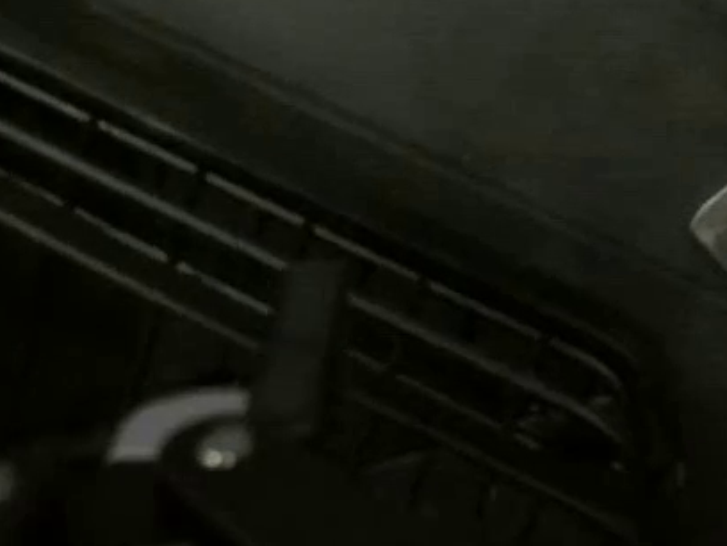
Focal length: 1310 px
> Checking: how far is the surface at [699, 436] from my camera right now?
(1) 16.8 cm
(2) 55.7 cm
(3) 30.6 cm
3
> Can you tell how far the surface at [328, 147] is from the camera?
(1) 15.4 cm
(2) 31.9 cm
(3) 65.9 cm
2
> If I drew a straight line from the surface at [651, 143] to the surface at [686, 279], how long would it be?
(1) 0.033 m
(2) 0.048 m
1
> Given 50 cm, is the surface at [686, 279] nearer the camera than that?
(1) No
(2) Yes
2
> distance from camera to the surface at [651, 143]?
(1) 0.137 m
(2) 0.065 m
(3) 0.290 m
3
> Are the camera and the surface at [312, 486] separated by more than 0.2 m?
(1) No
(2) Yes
1
